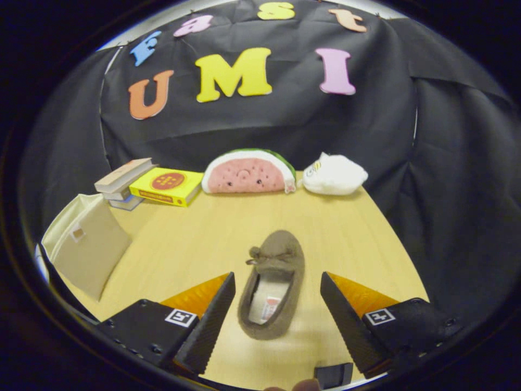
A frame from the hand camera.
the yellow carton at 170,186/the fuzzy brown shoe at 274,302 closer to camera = the fuzzy brown shoe
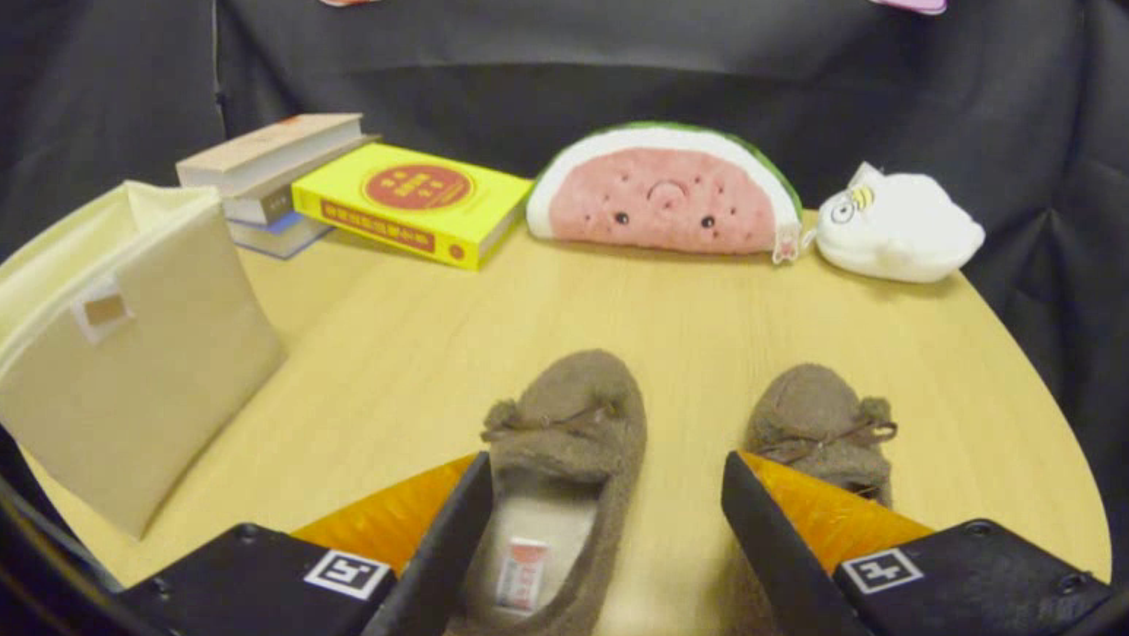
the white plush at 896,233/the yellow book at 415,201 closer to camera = the white plush
